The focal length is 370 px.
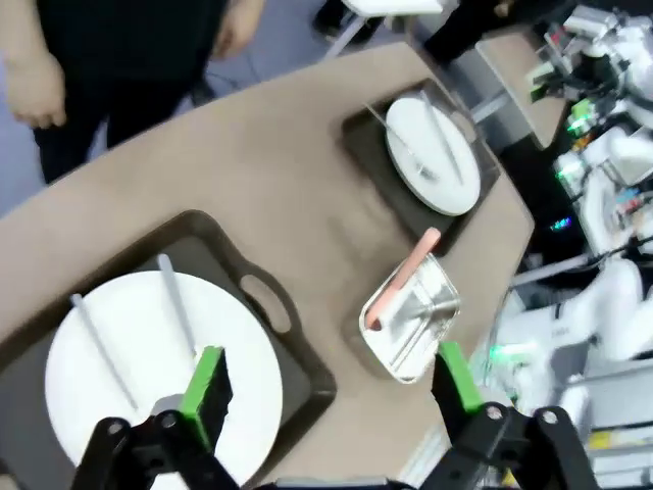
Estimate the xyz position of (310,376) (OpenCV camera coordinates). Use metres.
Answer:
(-0.019, 0.156, 0.442)

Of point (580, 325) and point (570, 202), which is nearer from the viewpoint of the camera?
point (580, 325)

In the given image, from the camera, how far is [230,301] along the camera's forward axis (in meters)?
0.402

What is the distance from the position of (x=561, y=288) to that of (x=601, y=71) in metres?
2.187

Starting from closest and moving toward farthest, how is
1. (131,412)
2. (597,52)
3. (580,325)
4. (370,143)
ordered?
(131,412) < (597,52) < (370,143) < (580,325)

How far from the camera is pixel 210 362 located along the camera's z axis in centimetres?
12.5

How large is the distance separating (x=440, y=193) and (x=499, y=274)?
22.7cm

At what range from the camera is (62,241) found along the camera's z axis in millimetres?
338

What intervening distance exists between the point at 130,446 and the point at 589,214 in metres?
2.029

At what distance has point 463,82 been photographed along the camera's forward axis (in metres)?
2.747

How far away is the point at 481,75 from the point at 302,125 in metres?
3.076

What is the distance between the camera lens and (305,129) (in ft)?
1.851

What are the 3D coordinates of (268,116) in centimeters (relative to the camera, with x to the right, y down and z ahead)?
(-8.7, -20.3, 53.5)

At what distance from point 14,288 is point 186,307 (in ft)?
0.657

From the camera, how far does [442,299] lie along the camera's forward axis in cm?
57.1

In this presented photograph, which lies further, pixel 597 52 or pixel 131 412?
pixel 597 52

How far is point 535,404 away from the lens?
3.091 ft

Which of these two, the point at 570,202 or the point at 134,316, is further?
the point at 570,202

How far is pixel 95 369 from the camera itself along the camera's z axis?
1.000 ft

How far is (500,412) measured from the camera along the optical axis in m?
0.094

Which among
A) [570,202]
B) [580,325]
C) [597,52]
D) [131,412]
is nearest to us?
[131,412]

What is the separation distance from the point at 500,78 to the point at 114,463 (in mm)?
1800

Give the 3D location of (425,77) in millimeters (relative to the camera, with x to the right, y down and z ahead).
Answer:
(244, -423, 817)
